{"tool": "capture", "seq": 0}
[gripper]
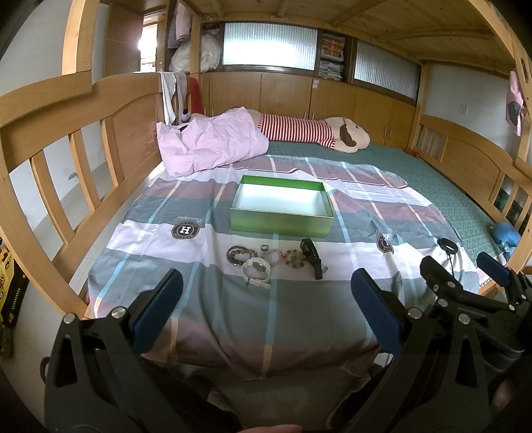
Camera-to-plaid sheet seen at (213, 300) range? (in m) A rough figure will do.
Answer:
0.37 metres.
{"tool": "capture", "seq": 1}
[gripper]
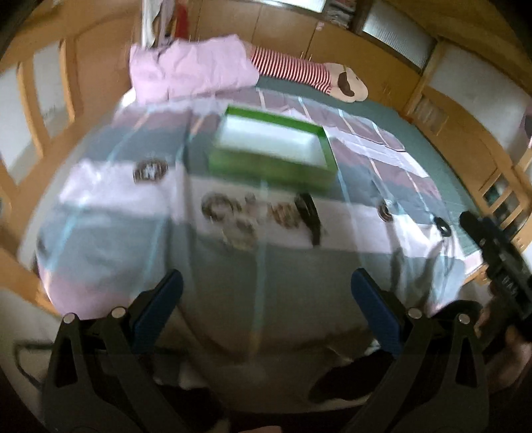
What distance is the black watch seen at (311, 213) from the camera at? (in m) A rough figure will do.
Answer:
0.39 metres.
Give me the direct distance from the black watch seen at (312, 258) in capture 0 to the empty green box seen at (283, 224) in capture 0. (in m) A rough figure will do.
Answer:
0.13 metres.
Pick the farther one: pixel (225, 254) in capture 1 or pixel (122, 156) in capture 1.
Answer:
Pixel (122, 156) in capture 1.
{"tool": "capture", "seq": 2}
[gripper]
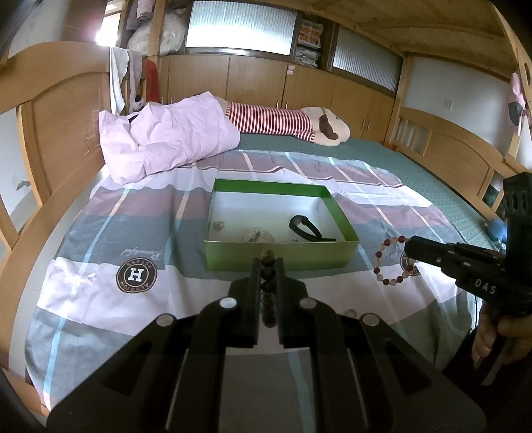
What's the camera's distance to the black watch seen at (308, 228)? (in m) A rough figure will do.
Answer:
0.47 metres.
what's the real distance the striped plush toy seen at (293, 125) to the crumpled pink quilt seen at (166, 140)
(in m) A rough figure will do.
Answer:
0.76 metres.
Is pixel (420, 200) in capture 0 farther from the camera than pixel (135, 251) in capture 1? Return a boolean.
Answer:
True
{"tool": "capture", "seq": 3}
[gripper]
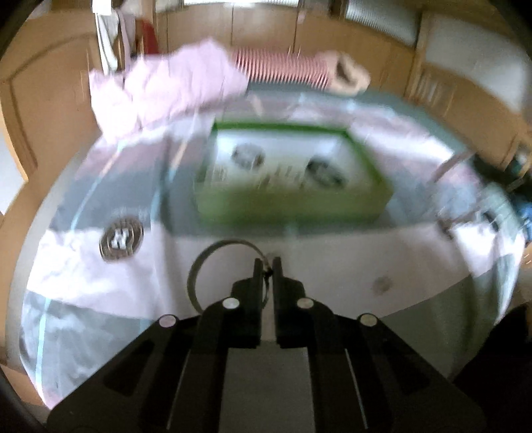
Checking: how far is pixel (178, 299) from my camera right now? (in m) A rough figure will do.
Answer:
0.20 metres.
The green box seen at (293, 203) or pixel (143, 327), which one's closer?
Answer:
Pixel (143, 327).
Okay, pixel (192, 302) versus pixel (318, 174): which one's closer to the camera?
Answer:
Pixel (192, 302).
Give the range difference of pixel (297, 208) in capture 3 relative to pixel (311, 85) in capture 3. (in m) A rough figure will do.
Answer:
-0.66 metres.
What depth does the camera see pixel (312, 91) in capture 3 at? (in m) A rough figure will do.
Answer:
0.83 metres.
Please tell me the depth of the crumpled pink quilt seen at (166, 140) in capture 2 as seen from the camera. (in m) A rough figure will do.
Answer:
0.59 metres.
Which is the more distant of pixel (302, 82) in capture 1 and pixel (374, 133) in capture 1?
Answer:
Pixel (302, 82) in capture 1.
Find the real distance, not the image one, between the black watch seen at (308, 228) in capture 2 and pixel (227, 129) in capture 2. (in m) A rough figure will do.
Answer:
0.52 metres.
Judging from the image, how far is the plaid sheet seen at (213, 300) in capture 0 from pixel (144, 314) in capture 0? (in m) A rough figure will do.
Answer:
0.34 metres.
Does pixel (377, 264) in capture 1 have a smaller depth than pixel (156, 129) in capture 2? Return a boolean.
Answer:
True
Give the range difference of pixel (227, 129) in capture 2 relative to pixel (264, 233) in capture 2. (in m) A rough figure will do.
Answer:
0.34 metres.
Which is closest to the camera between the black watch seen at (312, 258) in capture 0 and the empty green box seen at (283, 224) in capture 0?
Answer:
The black watch.
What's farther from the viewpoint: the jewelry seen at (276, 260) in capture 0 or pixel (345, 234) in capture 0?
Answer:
Pixel (345, 234) in capture 0.
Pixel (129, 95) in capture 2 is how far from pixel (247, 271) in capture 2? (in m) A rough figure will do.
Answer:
0.88 metres.
